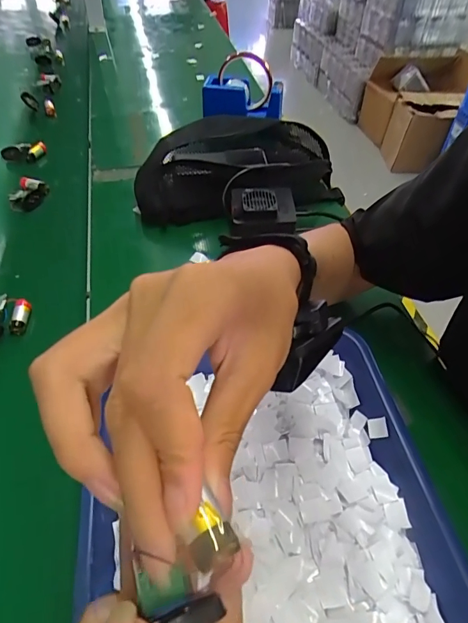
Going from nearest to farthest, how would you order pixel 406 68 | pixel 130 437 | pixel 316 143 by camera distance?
pixel 130 437
pixel 316 143
pixel 406 68

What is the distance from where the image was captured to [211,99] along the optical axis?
0.72m

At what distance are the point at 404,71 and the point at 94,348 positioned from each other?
2.86 m

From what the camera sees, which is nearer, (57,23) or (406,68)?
(57,23)

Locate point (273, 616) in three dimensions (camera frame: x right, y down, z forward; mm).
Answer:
(26, 196, 264)

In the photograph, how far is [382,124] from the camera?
2.39 m

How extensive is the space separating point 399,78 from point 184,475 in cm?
283.5

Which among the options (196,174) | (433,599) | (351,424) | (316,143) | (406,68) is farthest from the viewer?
(406,68)

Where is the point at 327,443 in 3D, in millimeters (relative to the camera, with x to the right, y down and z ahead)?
(77, 109, 339)

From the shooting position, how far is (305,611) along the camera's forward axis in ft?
0.88

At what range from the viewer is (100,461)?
0.14 m

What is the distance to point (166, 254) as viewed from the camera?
0.60m

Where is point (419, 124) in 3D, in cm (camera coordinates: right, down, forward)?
(91.3, -92.2, 202.6)

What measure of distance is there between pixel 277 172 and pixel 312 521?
40.0cm

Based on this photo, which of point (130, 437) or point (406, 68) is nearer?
point (130, 437)

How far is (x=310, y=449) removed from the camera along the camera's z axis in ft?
1.09

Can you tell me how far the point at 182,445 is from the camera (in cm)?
12.3

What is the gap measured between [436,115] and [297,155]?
1.72 m

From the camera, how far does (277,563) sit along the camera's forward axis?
0.28 m

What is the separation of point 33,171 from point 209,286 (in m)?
0.65

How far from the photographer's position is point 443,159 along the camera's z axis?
30.6 centimetres

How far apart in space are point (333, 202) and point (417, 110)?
183.9cm

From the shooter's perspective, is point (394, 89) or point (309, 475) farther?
point (394, 89)
